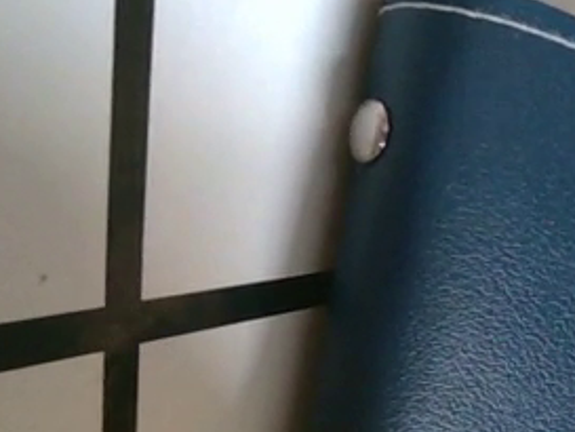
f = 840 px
<question>How far away does the surface at (220, 230) sit from the point where this was shot?
A) 0.040 m
B) 0.081 m</question>
<answer>B) 0.081 m</answer>
<question>How much farther off is the surface at (352, 397) than the surface at (1, 121) (meters)?</question>
<answer>0.024 m.</answer>
<question>Depth reading at the surface at (298, 302)?
A) 0.184 m
B) 0.368 m
C) 0.092 m</question>
<answer>C) 0.092 m</answer>
<question>Estimate the distance from the camera to the surface at (394, 150).
A) 0.088 m
B) 0.169 m
C) 0.045 m
D) 0.023 m</question>
<answer>A) 0.088 m</answer>
<question>please estimate depth for the surface at (340, 380)
A) 0.088 m
B) 0.159 m
C) 0.285 m</question>
<answer>A) 0.088 m</answer>
<question>please estimate depth for the surface at (100, 424)
A) 0.073 m
B) 0.648 m
C) 0.313 m
D) 0.151 m</question>
<answer>A) 0.073 m</answer>
<question>distance between the surface at (220, 230) and the surface at (394, 150)?
A) 0.041 m
B) 0.021 m</question>
<answer>B) 0.021 m</answer>
